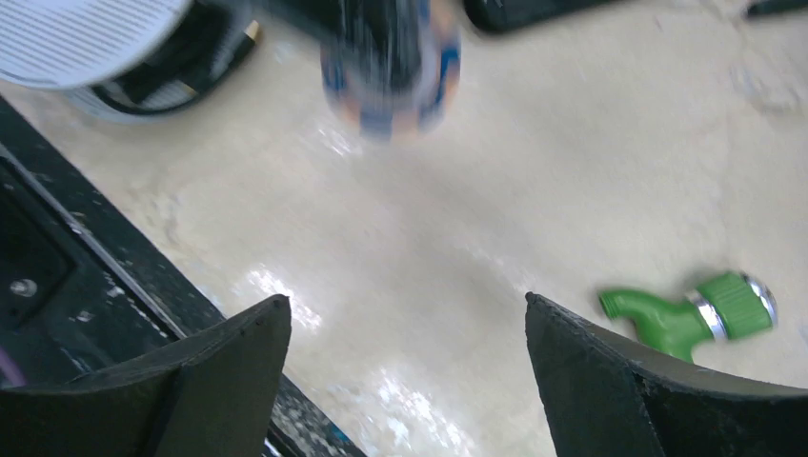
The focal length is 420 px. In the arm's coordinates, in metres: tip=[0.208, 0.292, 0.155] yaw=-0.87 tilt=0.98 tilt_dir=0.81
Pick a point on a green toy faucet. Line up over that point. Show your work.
Green toy faucet: pixel (728, 309)
Spot straight below the gripper: (439, 303)
Offset right in the picture ≈ 0.166 m
Offset up in the picture ≈ -0.003 m
Picture right, in the arm's axes = (cos(yaw), sin(yaw)) = (cos(-0.87), sin(-0.87)) = (0.645, -0.764)
Picture up, in the arm's axes = (-sin(yaw), cos(yaw)) = (0.764, 0.645)
Move = offset right × picture right + offset up × picture up = 0.166 × (0.645, -0.764) + (-0.003) × (0.764, 0.645) = (0.105, -0.129) m
Target = tip + move = (0.208, 0.292) + (0.105, -0.129) = (0.313, 0.163) m
Length of the move = √(0.105² + (-0.129)²) = 0.166 m
Lined up to begin with (within 0.02 m)? 0.166 ≥ 0.02, so no
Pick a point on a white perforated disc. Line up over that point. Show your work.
White perforated disc: pixel (74, 42)
Spot straight below the gripper: (439, 303)
Offset right in the picture ≈ -0.228 m
Offset up in the picture ≈ 0.167 m
Picture right, in the arm's axes = (cos(yaw), sin(yaw)) = (cos(-0.87), sin(-0.87)) = (0.645, -0.764)
Picture up, in the arm's axes = (-sin(yaw), cos(yaw)) = (0.764, 0.645)
Move = offset right × picture right + offset up × picture up = -0.228 × (0.645, -0.764) + 0.167 × (0.764, 0.645) = (-0.019, 0.282) m
Target = tip + move = (0.208, 0.292) + (-0.019, 0.282) = (0.189, 0.574) m
Length of the move = √((-0.019)² + 0.282²) = 0.283 m
Lined up to begin with (within 0.02 m)? 0.283 ≥ 0.02, so no
